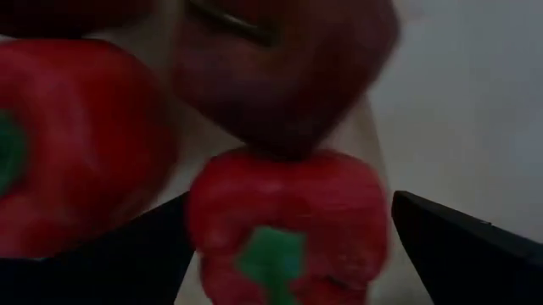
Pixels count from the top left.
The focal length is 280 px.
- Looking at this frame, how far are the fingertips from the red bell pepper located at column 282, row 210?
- 36 mm
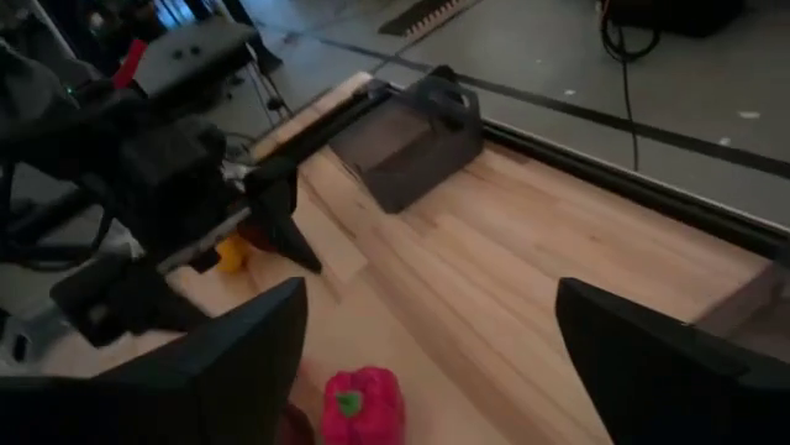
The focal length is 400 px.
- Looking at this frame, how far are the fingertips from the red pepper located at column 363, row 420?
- 242 mm
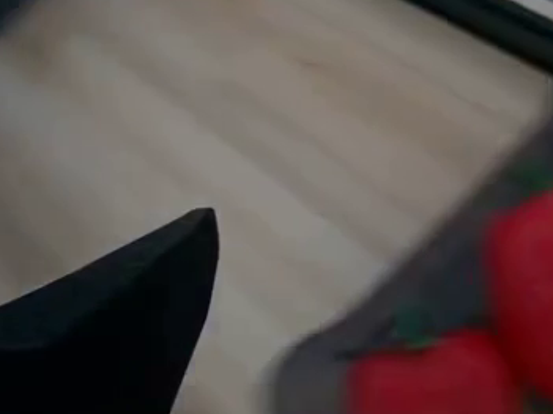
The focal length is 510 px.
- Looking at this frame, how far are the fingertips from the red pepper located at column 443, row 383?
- 95 mm
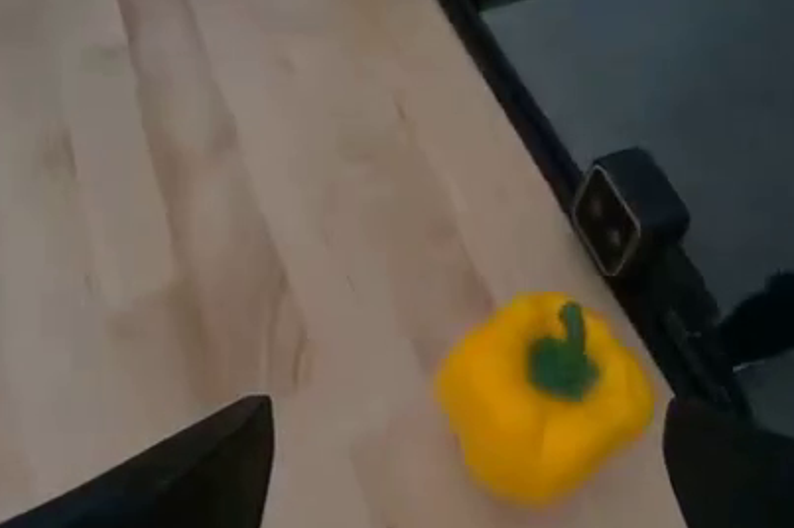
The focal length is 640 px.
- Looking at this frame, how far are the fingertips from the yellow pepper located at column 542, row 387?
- 117 mm
